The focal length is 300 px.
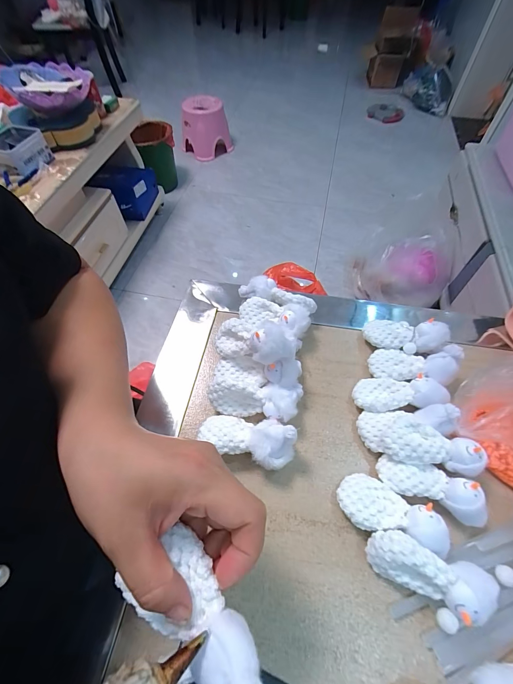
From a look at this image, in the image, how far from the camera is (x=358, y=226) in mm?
1578

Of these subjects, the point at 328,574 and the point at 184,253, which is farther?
the point at 184,253

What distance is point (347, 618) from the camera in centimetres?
22.6

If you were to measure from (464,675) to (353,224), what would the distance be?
5.513 feet

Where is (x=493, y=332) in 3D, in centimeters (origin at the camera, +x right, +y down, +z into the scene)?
(30.6, -1.3, 39.2)

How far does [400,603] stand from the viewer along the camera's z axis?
230mm

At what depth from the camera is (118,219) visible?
1.244m

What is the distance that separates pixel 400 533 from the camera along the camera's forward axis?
0.227 meters

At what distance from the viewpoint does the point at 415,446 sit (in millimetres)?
259

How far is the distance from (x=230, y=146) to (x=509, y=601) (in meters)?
2.360

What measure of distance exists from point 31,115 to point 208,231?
76.9 cm

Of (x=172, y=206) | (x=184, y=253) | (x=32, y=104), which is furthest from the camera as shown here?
(x=172, y=206)

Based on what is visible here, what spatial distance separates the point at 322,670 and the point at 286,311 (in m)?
0.296

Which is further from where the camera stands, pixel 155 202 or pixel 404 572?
pixel 155 202

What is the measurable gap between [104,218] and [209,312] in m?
1.116

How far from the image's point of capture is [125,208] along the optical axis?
4.281ft

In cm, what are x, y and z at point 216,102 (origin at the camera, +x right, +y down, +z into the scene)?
(-23.1, -139.1, 176.0)

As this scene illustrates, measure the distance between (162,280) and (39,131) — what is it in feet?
2.045

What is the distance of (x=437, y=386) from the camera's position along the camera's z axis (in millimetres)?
297

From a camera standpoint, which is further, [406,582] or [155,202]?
[155,202]

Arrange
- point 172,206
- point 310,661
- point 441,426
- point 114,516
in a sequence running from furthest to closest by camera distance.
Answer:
point 172,206 → point 441,426 → point 310,661 → point 114,516

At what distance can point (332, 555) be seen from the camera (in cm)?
24.6

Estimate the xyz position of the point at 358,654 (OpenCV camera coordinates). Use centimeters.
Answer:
(7.3, 22.3, 21.6)
